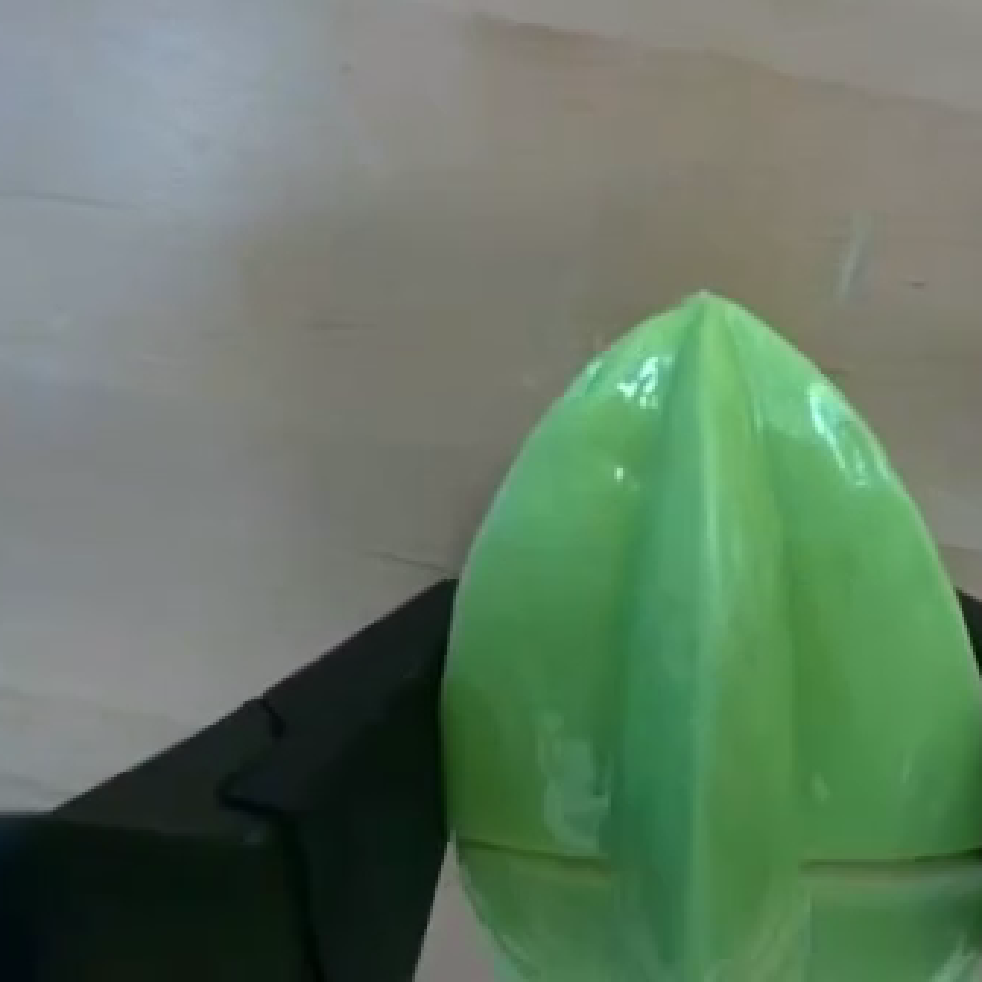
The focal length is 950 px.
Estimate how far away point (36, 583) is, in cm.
11.8
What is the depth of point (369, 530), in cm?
11.1
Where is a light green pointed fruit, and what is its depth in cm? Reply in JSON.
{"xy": [717, 708], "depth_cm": 7.7}
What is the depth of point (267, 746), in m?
0.066
